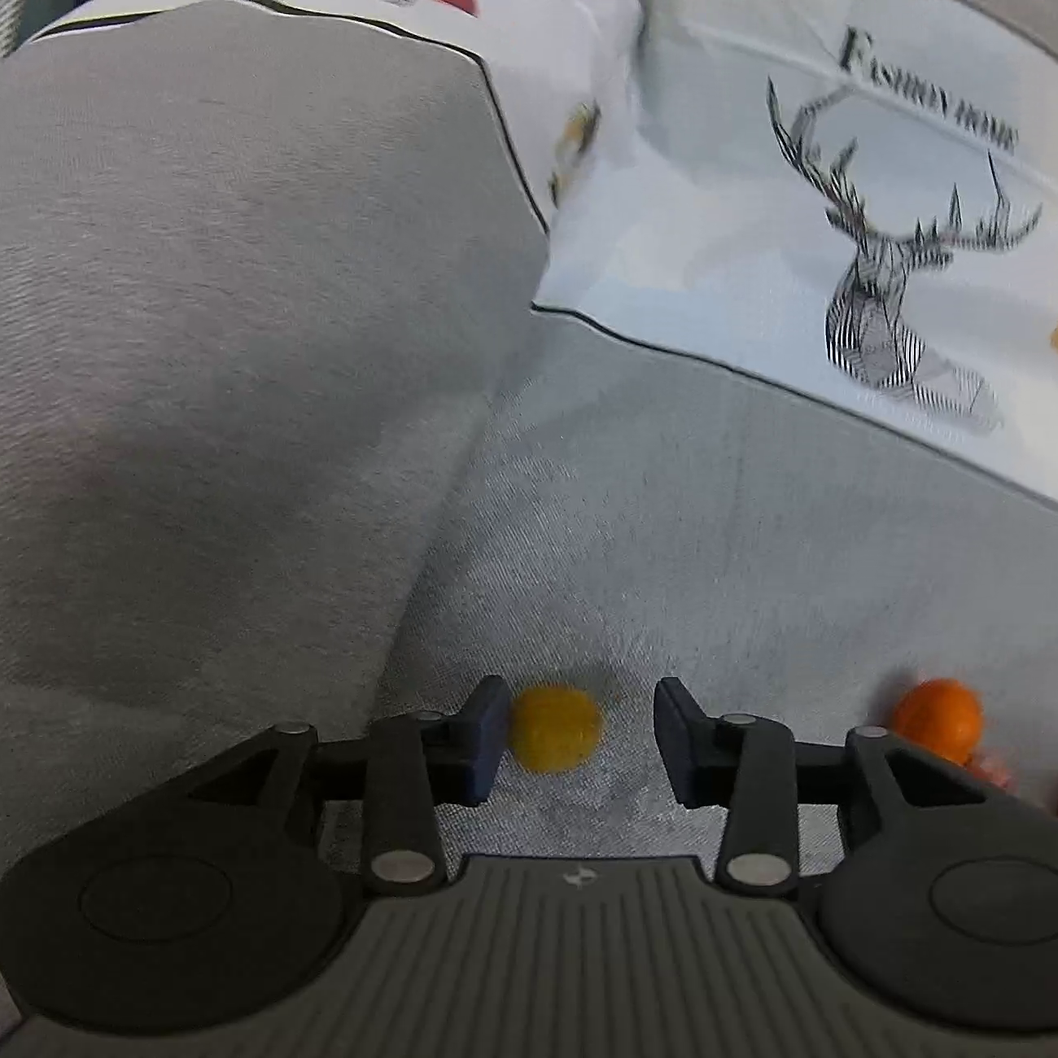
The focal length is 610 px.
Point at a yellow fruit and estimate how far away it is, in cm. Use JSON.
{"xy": [556, 727], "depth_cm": 17.8}
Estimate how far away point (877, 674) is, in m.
0.221
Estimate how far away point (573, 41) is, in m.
0.216
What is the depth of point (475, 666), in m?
0.203
